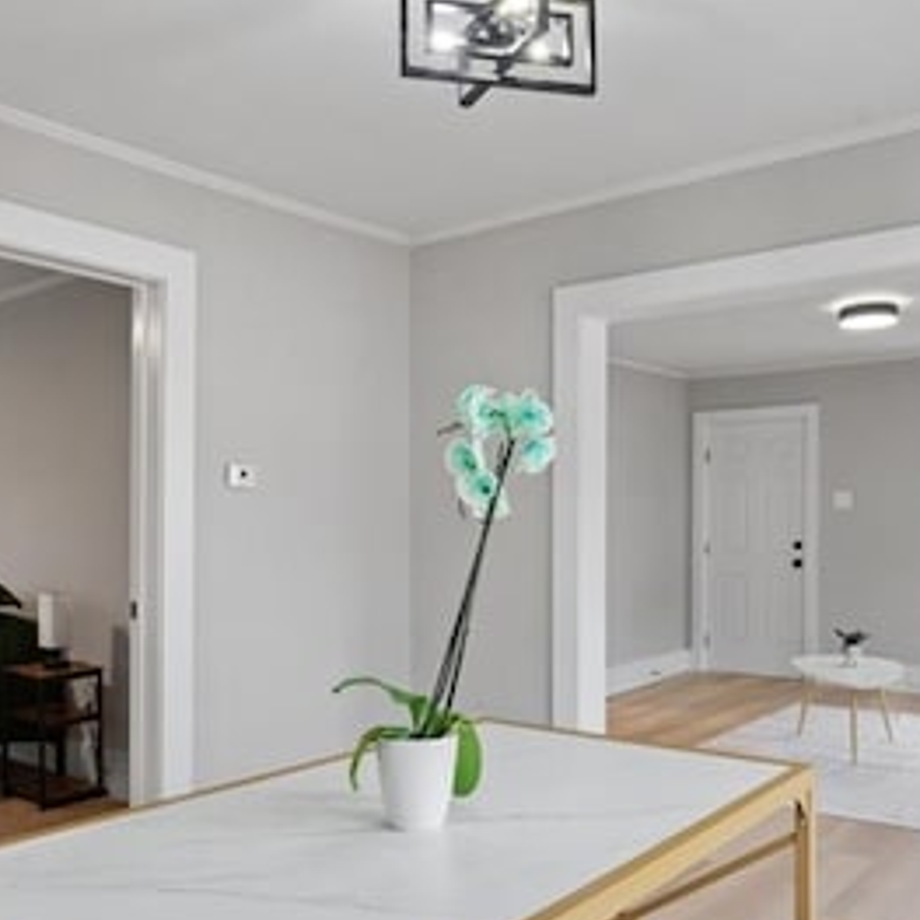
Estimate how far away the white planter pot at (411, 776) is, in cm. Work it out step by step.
Edge pixels: (416, 737), (416, 831)
Actual size ~ 14.3 cm
Size in the image = 831 - 737 = 94 px
Focal length ~ 990 px
Depth = focal length * actual size / size in the image = 990 * 14.3 / 94 = 150.6 cm
